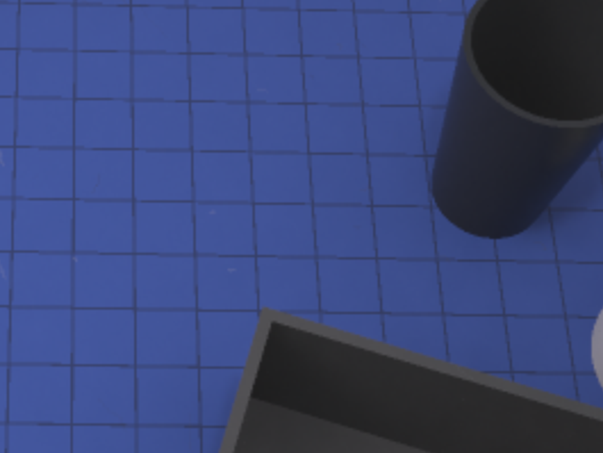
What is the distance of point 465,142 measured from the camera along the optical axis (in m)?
0.687

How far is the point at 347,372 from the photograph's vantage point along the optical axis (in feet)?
2.116

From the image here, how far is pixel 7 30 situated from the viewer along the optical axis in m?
0.760

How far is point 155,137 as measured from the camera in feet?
2.440

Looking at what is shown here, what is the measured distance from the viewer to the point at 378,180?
2.460ft
